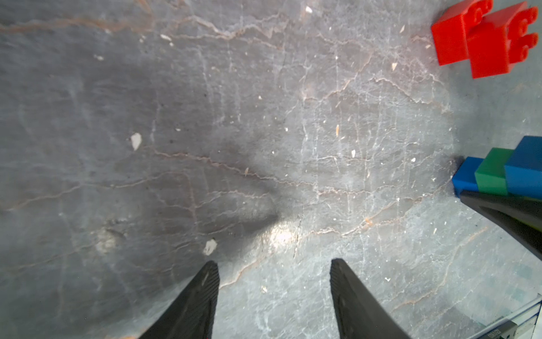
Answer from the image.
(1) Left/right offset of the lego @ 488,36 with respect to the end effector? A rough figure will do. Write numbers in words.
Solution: right by six inches
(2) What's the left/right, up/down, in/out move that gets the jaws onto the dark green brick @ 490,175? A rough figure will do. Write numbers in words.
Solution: right by eight inches, up by zero inches, forward by three inches
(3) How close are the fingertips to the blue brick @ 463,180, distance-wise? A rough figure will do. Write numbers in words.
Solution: nine inches
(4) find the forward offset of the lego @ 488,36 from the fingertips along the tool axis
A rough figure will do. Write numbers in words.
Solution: four inches
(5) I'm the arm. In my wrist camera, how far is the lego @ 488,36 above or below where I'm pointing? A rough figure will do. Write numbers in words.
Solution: up by four inches
